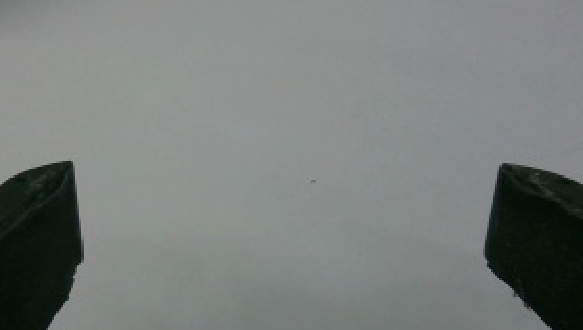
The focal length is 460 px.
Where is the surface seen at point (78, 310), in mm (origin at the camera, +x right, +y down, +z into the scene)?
(-68, 46, 139)

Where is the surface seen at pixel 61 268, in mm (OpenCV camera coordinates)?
(-40, 18, 76)

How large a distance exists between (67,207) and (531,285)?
84 millimetres

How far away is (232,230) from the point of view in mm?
161

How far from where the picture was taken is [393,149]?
18.7cm

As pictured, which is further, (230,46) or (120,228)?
(230,46)

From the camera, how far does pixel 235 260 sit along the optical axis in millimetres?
153

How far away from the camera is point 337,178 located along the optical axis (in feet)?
0.581

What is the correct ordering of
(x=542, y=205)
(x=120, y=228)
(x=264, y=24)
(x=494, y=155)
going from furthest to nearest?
(x=264, y=24)
(x=494, y=155)
(x=120, y=228)
(x=542, y=205)

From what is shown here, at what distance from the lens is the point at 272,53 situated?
23.4 cm

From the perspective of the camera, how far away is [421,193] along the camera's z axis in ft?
0.565

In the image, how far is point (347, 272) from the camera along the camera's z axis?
0.150 m

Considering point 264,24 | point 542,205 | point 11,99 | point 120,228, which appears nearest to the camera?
point 542,205

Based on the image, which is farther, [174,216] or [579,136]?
[579,136]

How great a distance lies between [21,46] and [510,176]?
26.0 cm

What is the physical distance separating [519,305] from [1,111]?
22.7 cm

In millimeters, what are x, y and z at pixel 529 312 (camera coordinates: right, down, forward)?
(69, 43, 143)

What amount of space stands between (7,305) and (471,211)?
148mm

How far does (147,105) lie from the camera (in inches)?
8.17

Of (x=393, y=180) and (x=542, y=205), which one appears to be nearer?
(x=542, y=205)

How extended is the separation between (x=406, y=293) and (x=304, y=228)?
0.039m

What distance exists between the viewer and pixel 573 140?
0.190 meters

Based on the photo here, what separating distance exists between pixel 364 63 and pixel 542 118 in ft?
0.260
